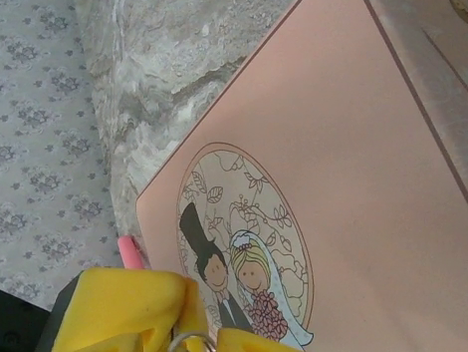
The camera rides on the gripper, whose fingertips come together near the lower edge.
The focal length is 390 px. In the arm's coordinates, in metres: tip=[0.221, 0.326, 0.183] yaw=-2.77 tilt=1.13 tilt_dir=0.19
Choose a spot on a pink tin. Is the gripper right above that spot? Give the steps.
Pink tin: pixel (354, 213)
Spot straight below the gripper: (394, 280)
Gap right in the picture: about -0.018 m
Gap up in the picture: about 0.018 m
Picture right, in the arm's axes = (cos(yaw), sin(yaw)) = (cos(-2.77), sin(-2.77)) = (-0.932, -0.363)
Picture up, in the arm's axes = (-sin(yaw), cos(yaw)) = (0.363, -0.932)
Move = gap right * picture right + gap up * picture up = -0.018 * (-0.932, -0.363) + 0.018 * (0.363, -0.932) = (0.023, -0.010) m
Target = tip + move = (0.221, 0.326) + (0.023, -0.010) = (0.244, 0.316) m
Length of the move = sqrt(0.023^2 + (-0.010)^2) = 0.025 m
Lined up (within 0.02 m)? 0.025 >= 0.02, so no
